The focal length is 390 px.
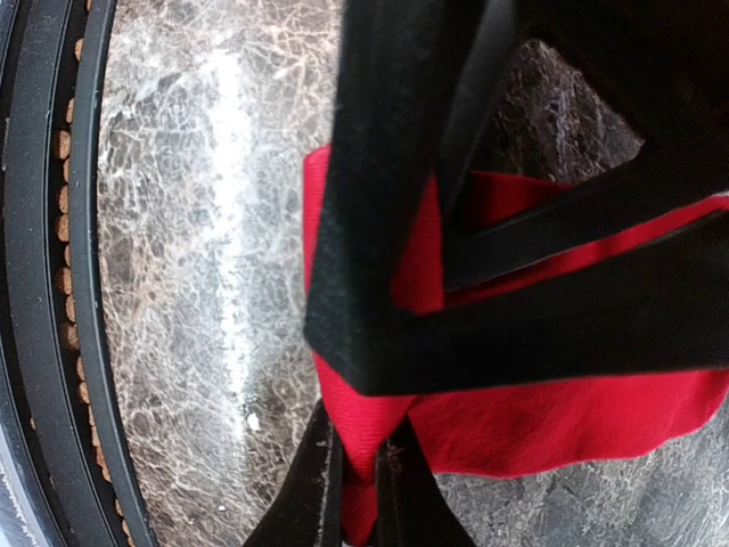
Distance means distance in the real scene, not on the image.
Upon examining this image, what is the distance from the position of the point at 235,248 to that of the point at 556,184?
0.267 feet

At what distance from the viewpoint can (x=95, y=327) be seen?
92 mm

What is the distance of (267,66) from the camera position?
8.6 cm

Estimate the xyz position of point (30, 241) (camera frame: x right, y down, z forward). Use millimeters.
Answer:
(-97, -10, 89)

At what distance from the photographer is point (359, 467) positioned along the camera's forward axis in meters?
0.067

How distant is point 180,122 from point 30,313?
2.96 inches

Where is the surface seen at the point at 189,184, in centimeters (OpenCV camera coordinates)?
(-4.0, -2.2, 8.9)

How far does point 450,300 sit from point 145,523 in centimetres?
12.0

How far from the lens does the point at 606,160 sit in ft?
0.293

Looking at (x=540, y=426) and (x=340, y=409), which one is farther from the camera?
(x=540, y=426)

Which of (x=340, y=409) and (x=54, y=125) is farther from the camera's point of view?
(x=54, y=125)

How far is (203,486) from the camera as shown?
0.320ft

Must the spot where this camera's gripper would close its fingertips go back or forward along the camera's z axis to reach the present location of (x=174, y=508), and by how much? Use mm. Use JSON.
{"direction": "forward", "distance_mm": 18}

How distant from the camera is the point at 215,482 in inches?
3.84

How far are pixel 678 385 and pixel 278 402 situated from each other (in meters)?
0.123

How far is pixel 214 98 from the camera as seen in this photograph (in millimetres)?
87

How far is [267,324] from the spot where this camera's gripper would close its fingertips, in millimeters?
31

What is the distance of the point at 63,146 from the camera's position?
0.090 m

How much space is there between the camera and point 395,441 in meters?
0.061

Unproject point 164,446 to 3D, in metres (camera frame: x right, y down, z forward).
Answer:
(-0.054, 0.049, 0.096)

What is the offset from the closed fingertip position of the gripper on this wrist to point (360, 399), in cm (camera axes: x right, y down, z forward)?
(0.0, -0.8, -1.5)

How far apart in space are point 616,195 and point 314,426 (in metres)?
0.070

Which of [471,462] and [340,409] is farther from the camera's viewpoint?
[471,462]

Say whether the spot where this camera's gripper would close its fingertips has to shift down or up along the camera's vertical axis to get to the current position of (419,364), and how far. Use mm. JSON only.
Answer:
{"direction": "up", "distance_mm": 18}

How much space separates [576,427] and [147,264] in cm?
12.4
